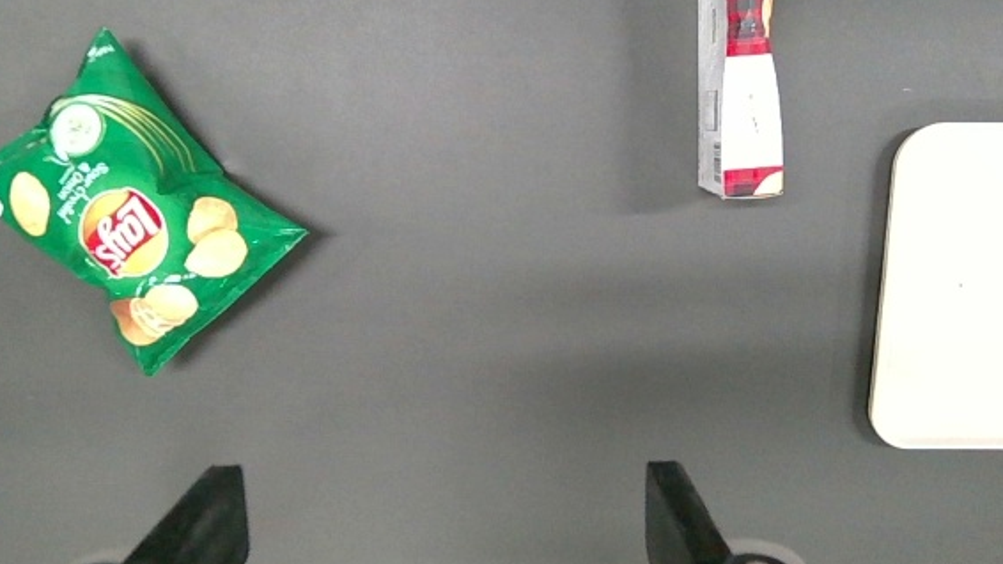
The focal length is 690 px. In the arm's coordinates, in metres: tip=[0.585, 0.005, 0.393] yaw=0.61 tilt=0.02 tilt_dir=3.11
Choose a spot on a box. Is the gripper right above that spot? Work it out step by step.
Box: at (743, 6)
Where the gripper would land: (481, 234)
Gap right in the image ≈ 0.169 m
Gap up in the image ≈ 0.156 m
Image right, in the arm's axes = (cos(yaw), sin(yaw)) = (cos(0.61), sin(0.61)) = (0.820, 0.573)
Image up, in the arm's axes = (-sin(yaw), cos(yaw)) = (-0.573, 0.820)
Move = gap right × image right + gap up × image up = 0.169 × (0.820, 0.573) + 0.156 × (-0.573, 0.820) = (0.049, 0.225) m
Goal = tip + move = (0.585, 0.005) + (0.049, 0.225) = (0.634, 0.230) m
Distance to move = √(0.049² + 0.225²) = 0.230 m
Lined up (within 0.02 m)? 0.230 ≥ 0.02, so no
